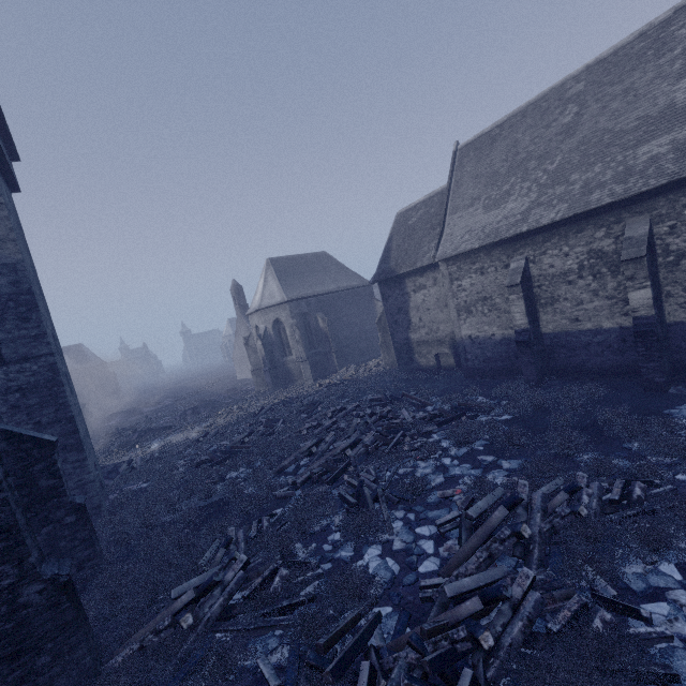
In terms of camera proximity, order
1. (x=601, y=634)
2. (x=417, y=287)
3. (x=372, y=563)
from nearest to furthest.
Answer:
(x=601, y=634)
(x=372, y=563)
(x=417, y=287)

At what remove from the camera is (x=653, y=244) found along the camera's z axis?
39.0ft

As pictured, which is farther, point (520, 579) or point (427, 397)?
point (427, 397)

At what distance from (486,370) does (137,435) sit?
24.0 meters

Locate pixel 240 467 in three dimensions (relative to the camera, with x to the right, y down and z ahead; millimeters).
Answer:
(-4386, 5350, 14695)

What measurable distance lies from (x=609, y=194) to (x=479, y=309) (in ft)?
23.3

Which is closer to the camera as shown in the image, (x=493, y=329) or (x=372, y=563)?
(x=372, y=563)

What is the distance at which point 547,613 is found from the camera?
5.34m

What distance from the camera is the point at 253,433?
1823cm

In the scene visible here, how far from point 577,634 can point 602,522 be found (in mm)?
2685

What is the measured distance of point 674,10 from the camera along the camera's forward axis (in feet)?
41.5

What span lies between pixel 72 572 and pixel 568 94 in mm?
25231

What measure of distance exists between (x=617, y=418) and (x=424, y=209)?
17.2 metres

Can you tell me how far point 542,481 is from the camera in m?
8.05

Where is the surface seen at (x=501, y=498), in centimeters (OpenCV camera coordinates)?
(359, 354, 779)

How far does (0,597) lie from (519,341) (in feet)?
56.7

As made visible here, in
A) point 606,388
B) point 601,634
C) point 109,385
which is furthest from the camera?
point 109,385

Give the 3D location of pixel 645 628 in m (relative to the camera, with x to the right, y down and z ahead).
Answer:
(4.13, 3.90, 4.68)

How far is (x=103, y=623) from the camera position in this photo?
24.0ft

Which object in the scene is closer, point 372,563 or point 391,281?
point 372,563

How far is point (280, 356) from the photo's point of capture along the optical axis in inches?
1210

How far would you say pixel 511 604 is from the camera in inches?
208

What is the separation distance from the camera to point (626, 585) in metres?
5.48
